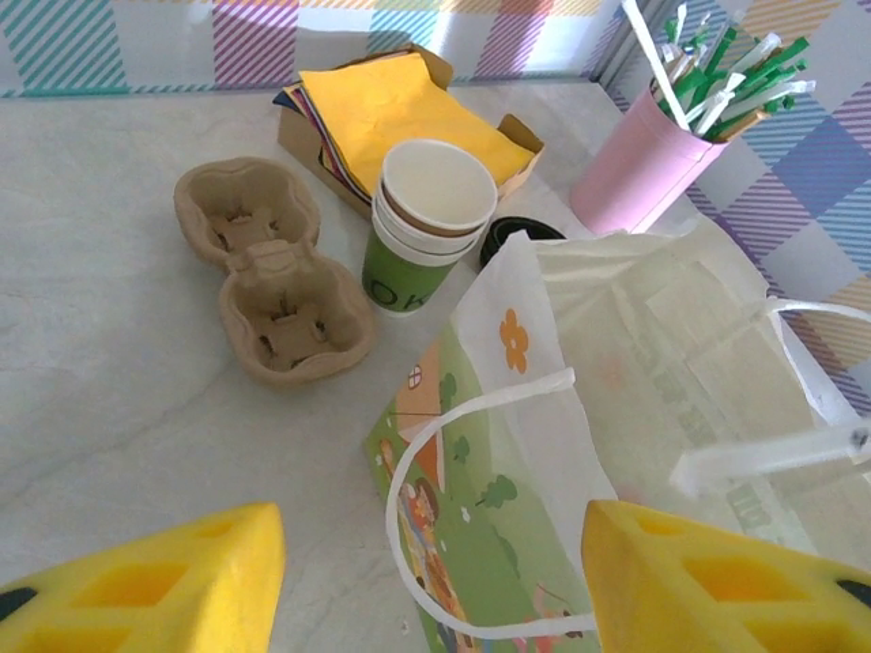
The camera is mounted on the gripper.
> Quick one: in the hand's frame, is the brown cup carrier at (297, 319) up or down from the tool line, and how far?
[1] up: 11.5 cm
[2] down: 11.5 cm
[2]
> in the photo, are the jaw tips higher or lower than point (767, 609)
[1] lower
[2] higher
[2]
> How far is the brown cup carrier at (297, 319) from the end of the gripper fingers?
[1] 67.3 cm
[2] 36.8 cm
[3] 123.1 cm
[2]
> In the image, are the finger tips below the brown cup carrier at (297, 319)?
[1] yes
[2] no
[1]
